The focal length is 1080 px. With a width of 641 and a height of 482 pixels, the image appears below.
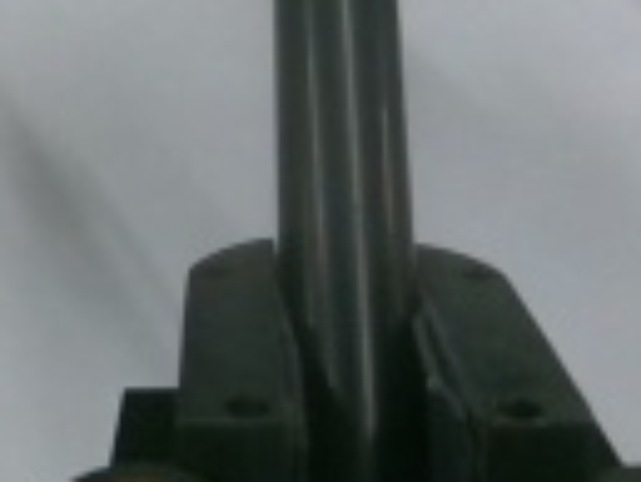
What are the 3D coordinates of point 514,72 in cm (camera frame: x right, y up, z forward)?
(5.6, 4.9, 32.1)

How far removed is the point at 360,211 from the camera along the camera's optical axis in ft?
0.300

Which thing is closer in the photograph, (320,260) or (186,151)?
(320,260)

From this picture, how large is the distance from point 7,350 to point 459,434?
0.184 metres

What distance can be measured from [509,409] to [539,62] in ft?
0.854

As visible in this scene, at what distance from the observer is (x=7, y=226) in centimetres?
27.3

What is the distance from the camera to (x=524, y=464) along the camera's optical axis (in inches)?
2.89

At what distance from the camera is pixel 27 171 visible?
0.289 m

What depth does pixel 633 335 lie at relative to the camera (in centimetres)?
24.5

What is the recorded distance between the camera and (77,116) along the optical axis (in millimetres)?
308

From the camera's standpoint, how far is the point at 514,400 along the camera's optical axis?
7.7 centimetres

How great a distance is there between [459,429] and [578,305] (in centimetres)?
18.1

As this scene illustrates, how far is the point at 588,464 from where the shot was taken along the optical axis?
7.4 cm

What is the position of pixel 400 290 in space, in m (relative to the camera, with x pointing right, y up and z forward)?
(0.007, -0.004, 0.093)

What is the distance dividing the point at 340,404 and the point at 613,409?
0.508ft

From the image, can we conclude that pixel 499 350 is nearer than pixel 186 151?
Yes

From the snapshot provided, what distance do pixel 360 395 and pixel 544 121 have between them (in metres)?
0.227

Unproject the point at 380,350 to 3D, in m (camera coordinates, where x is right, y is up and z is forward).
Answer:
(0.005, -0.009, 0.090)

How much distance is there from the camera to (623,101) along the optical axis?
1.013 ft

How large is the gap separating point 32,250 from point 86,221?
0.054ft
